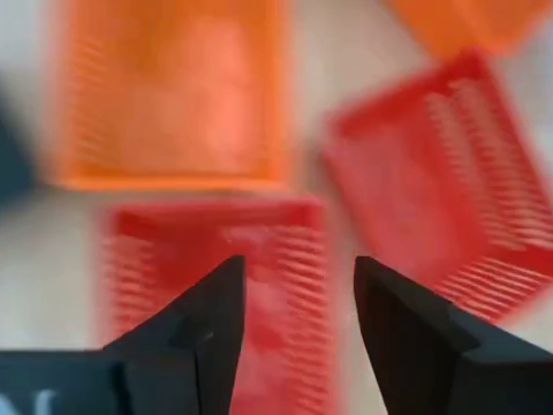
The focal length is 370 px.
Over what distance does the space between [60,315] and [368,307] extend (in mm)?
203

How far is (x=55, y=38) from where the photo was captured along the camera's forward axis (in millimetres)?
224

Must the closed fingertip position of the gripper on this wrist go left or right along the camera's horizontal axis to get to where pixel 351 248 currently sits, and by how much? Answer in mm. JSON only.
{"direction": "right", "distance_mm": 45}

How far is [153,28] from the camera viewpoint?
0.236 metres

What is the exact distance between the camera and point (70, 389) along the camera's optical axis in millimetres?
34

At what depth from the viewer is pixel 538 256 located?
24.7 cm

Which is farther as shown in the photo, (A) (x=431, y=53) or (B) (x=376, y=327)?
(A) (x=431, y=53)

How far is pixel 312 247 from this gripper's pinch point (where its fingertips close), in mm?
101

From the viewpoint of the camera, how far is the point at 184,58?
24.0 centimetres

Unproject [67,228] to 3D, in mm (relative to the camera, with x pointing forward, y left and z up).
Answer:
(223, 127, -13)

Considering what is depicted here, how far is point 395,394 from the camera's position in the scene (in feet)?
0.263

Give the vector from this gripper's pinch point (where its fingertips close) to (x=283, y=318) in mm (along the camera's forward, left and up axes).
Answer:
(139, 2, -55)

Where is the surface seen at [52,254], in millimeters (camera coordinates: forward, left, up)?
(221, 136, -28)

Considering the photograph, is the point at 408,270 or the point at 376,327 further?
the point at 408,270

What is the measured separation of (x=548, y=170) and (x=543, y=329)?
0.124 m

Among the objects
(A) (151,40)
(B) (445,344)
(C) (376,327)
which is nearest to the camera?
(B) (445,344)

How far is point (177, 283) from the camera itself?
0.769 ft

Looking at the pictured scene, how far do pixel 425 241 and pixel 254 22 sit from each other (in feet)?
0.636

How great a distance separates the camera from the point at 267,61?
25.1 centimetres

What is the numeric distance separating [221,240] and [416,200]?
142mm

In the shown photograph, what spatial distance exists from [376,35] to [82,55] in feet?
0.648

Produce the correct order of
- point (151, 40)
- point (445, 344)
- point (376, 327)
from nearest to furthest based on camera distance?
point (445, 344)
point (376, 327)
point (151, 40)

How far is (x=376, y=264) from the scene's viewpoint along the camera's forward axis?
0.097 m

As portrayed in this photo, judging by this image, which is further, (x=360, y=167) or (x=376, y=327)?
(x=360, y=167)

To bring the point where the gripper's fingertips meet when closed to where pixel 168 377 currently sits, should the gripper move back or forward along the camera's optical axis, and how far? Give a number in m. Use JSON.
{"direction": "back", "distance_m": 0.066}

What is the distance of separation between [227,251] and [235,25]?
149 mm

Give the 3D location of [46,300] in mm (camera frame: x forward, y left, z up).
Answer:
(219, 138, -56)
